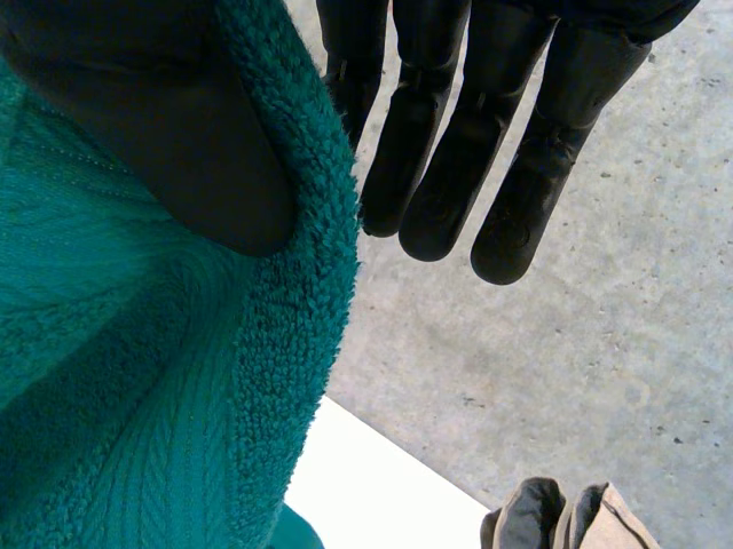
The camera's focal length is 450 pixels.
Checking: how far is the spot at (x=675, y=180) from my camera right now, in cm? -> 55.0 cm from the camera.
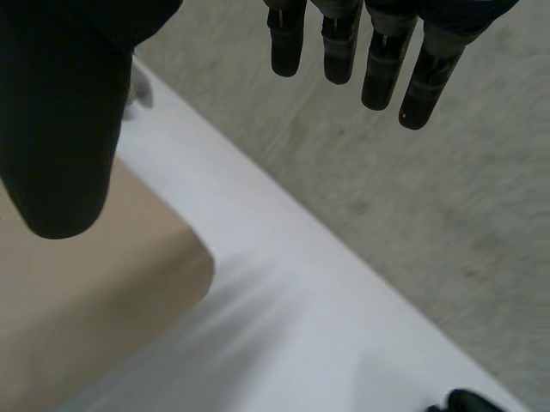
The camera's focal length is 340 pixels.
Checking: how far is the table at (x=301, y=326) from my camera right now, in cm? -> 34.6 cm from the camera.
